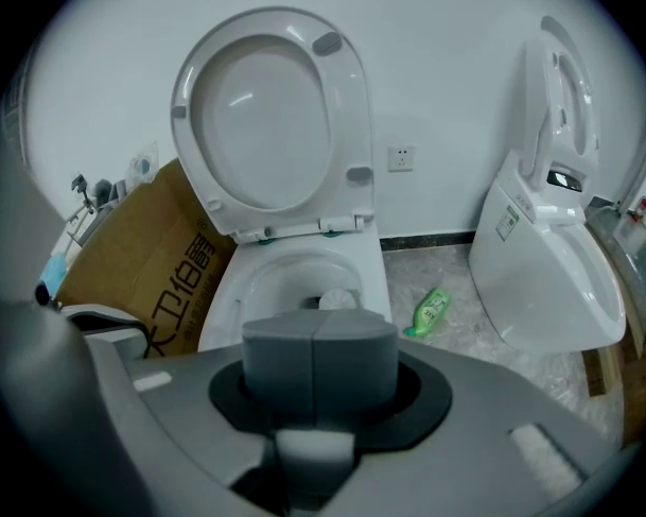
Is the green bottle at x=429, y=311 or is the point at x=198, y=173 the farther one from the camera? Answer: The green bottle at x=429, y=311.
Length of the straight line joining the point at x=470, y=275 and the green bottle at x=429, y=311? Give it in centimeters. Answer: Approx. 31.9 cm.
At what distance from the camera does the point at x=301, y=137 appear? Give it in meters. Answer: Approx. 0.214 m.
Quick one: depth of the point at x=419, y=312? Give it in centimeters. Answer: Approx. 52.1 cm.
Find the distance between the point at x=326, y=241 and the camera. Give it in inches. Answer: Approx. 13.5 in.
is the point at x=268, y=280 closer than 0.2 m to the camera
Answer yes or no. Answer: No.
